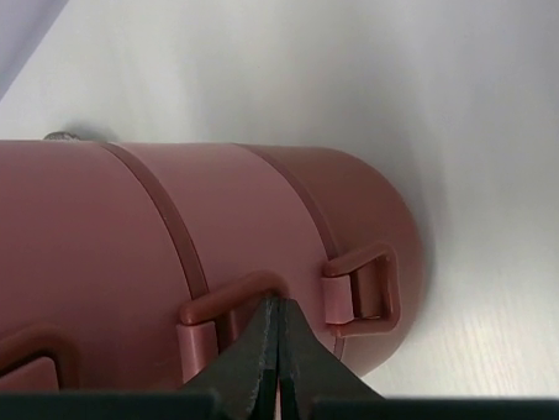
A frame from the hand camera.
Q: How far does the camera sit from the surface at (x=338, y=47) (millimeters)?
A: It's 298 millimeters away.
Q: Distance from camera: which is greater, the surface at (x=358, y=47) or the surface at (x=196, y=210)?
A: Probably the surface at (x=358, y=47).
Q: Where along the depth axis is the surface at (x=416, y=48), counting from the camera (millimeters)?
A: It's 264 millimeters away.
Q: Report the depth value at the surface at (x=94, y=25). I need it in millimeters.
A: Estimated at 488 millimeters.
